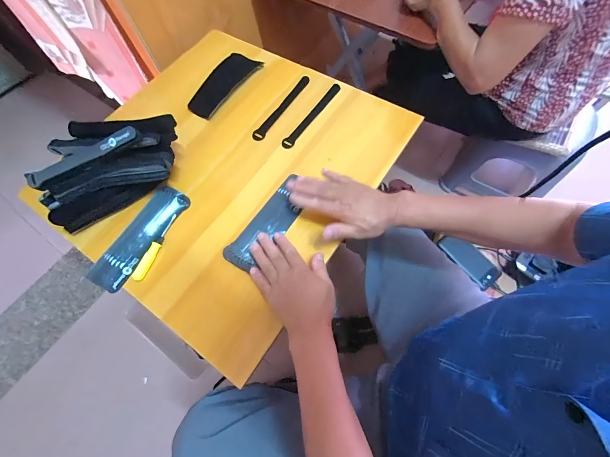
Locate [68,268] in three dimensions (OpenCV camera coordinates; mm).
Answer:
(-858, 147, 1015)

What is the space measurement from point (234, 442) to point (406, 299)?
38.1 cm

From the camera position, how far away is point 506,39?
19.59 inches

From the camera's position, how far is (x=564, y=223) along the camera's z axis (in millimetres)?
347

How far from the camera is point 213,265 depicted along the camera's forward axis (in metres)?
0.483

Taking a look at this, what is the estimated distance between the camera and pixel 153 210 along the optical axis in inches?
20.14

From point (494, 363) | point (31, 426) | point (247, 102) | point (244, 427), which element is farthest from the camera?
point (31, 426)

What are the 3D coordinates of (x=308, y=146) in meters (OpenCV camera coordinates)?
(0.007, -0.169, 0.580)

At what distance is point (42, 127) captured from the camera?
55.26 inches

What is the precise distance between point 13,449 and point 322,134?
1.272 metres

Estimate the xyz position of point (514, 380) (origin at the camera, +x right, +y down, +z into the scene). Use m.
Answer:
(0.185, 0.134, 0.247)

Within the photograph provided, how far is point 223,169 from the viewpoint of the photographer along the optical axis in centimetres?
55.6

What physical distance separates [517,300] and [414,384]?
17.3cm

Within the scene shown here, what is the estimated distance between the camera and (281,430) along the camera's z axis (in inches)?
16.48

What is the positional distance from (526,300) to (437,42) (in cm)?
57.7

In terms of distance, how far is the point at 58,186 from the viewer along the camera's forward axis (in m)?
0.473

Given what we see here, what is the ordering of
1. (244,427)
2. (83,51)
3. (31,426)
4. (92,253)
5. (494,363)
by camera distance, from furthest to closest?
(31,426) > (83,51) > (92,253) > (244,427) > (494,363)

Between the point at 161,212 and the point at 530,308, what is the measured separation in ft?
1.819

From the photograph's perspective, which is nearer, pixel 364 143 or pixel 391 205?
pixel 391 205

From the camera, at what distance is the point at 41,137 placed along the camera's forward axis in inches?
54.82

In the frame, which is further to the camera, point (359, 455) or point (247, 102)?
point (247, 102)

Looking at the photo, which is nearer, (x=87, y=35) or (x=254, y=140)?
(x=254, y=140)

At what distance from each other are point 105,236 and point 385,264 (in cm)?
54.3
